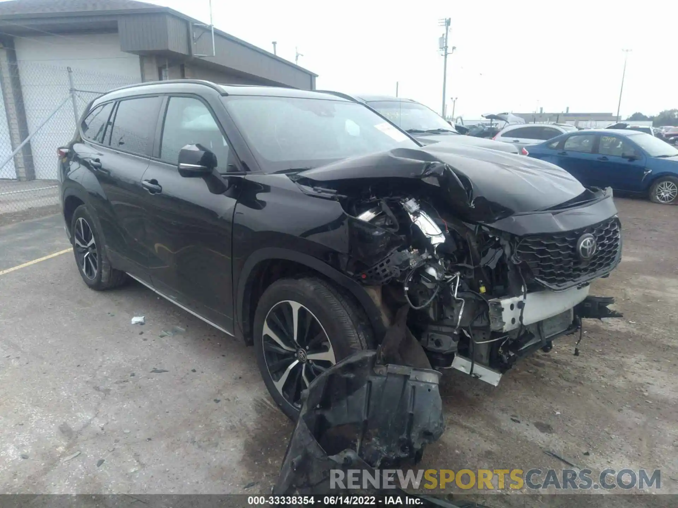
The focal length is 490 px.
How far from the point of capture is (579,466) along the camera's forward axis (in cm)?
259

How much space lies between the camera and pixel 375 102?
8.21m

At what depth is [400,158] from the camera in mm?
2426

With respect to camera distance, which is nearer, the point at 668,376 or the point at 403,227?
the point at 403,227

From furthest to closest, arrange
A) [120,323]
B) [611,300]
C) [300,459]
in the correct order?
[120,323] → [611,300] → [300,459]

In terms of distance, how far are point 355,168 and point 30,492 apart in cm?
229

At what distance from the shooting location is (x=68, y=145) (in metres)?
5.09

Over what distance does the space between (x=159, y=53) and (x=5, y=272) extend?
27.5ft

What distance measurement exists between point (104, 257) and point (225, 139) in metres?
2.20

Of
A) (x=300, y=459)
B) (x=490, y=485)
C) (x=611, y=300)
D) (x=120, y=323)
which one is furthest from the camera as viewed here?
(x=120, y=323)

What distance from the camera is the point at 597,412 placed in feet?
9.91

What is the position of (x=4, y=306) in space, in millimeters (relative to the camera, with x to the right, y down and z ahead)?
(-3182, 495, 4625)

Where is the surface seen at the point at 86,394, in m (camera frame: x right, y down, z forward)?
(-1.67, 0.93, 3.23)

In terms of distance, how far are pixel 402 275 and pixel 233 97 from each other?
179 cm

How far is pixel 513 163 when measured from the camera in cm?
328

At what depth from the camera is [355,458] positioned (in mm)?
1967

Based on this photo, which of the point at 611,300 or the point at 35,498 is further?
the point at 611,300

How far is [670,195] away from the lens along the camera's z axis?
10211mm

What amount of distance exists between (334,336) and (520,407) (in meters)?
1.42

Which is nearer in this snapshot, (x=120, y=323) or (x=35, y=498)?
(x=35, y=498)

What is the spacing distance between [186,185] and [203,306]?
2.75 feet

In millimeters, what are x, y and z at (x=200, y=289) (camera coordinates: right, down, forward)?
(-951, 243, 3330)

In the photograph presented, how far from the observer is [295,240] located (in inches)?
102
